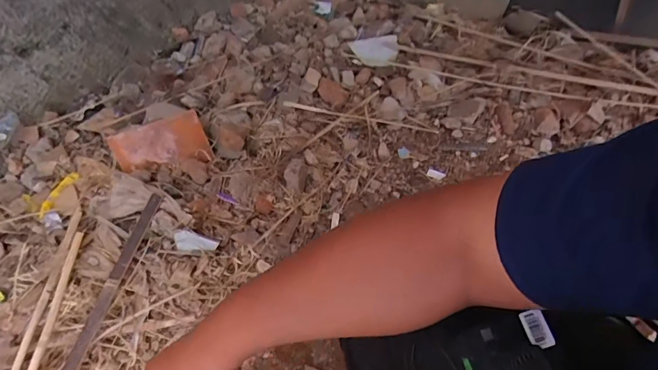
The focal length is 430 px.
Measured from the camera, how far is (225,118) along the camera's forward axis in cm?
104.0

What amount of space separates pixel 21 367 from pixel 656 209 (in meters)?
0.914

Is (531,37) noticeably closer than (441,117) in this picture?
No

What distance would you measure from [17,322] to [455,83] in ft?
3.702

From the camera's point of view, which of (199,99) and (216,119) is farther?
(199,99)

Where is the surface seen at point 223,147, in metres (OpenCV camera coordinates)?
(-0.250, -0.090, 1.027)

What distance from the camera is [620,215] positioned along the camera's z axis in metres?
0.240

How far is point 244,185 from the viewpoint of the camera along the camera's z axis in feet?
3.278

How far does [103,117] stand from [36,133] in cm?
15.6

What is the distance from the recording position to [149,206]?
0.896 meters

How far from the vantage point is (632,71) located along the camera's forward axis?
1142mm

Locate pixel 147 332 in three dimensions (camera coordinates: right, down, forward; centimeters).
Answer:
(-33.3, 27.1, 79.6)

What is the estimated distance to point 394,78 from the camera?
3.981ft

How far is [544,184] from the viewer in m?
0.283

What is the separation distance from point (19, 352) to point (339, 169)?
707 millimetres

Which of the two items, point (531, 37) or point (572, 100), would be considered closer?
point (572, 100)

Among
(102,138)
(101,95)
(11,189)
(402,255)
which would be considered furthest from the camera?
(101,95)

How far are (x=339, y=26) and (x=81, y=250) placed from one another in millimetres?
1044

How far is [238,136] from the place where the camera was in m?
1.007

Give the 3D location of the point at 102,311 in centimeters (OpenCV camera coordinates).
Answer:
(-40.7, 22.7, 78.3)

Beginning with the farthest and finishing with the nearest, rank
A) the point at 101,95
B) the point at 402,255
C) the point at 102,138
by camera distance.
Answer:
the point at 101,95, the point at 102,138, the point at 402,255

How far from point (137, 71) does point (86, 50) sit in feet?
0.482

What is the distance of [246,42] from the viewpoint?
141.1 cm
